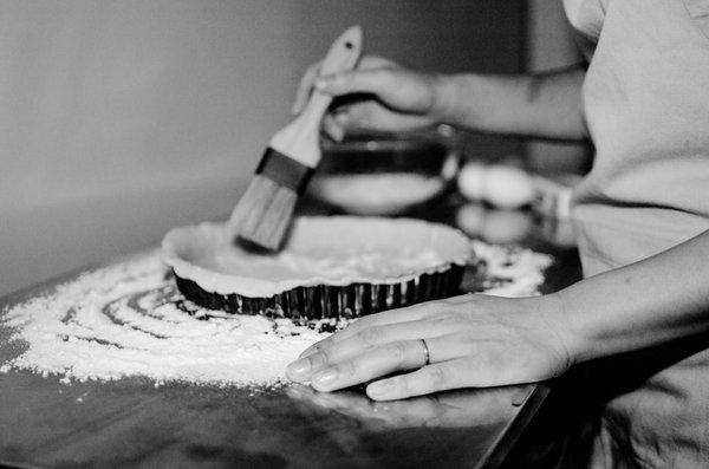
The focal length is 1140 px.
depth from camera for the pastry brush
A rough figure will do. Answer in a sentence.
It's 923 millimeters away.
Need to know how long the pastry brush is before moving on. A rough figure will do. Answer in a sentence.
It's 195 millimeters long.
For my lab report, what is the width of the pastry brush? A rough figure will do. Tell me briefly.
Around 40 millimeters across.
